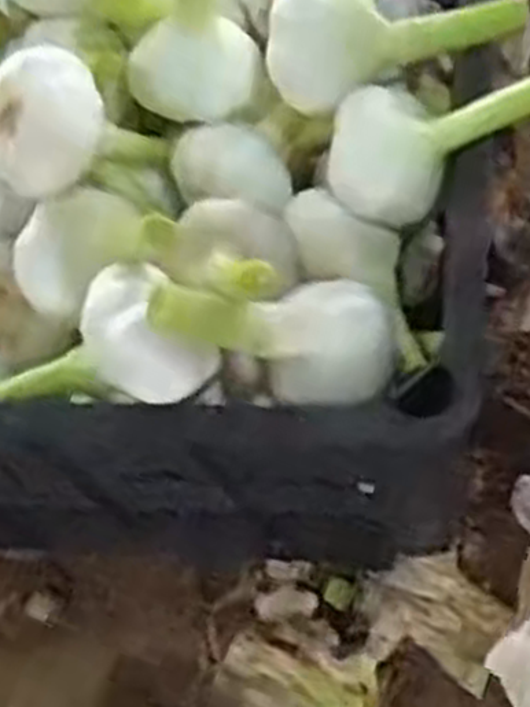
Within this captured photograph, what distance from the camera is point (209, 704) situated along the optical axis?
59.8 cm

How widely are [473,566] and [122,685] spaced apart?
20.7 cm

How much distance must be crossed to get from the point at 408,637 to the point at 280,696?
0.08 m

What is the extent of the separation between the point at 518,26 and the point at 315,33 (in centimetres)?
8.4

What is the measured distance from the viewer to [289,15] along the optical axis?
0.45 metres

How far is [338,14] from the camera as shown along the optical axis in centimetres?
44.5

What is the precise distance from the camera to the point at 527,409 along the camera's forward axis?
62.0cm

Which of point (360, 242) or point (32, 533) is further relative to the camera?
point (32, 533)

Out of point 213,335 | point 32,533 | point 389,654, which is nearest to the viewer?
point 213,335

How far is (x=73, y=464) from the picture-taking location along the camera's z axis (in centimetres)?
61.3

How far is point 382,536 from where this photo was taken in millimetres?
599

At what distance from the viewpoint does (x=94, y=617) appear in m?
0.62

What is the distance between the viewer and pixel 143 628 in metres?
0.62

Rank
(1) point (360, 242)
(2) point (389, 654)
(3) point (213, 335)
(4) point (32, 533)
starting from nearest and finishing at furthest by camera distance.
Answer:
(3) point (213, 335) → (1) point (360, 242) → (2) point (389, 654) → (4) point (32, 533)

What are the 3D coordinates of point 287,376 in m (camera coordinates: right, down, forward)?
(0.010, 0.010, 0.429)

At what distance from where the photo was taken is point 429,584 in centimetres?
58.1

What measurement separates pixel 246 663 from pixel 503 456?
188 millimetres

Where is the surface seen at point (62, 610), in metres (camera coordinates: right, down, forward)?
(-0.113, 0.146, 0.624)

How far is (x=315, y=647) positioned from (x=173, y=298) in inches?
9.77

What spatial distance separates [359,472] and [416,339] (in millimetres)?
161

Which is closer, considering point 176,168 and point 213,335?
point 213,335

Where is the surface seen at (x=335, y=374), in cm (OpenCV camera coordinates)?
(2.8, 0.8, 41.8)
